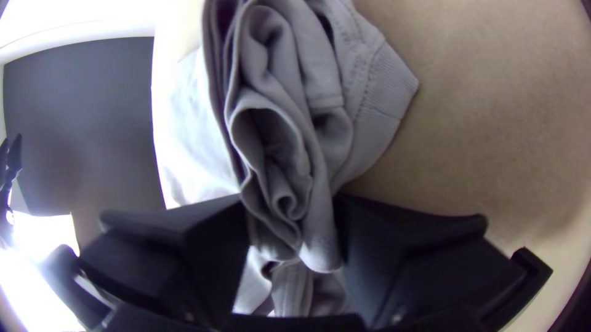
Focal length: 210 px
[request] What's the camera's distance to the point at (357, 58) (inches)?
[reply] 2.7 inches
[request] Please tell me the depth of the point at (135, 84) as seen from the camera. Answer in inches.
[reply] 42.9 inches
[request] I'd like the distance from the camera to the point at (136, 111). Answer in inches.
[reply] 45.2 inches
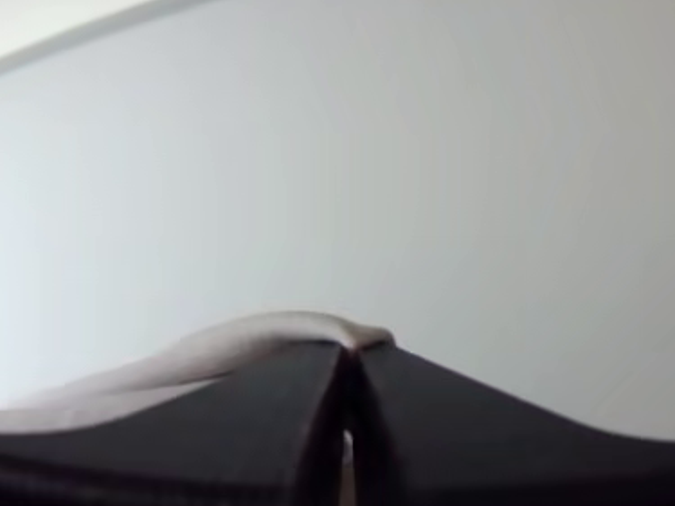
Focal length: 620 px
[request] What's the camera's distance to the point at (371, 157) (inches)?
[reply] 27.4 inches
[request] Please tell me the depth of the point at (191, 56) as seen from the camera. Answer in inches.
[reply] 30.8 inches
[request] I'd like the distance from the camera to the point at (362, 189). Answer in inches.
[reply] 27.3 inches
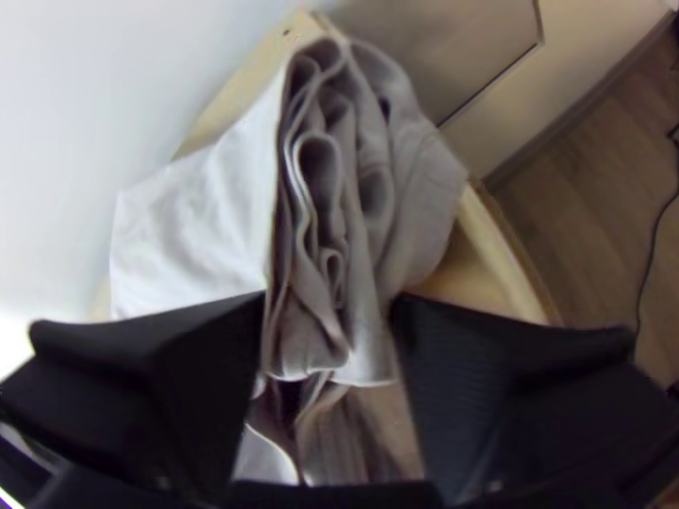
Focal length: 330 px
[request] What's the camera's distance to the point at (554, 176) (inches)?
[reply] 26.3 inches
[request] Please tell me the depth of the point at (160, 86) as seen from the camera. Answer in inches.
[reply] 9.5 inches
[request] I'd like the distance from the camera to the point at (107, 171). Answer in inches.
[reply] 11.6 inches
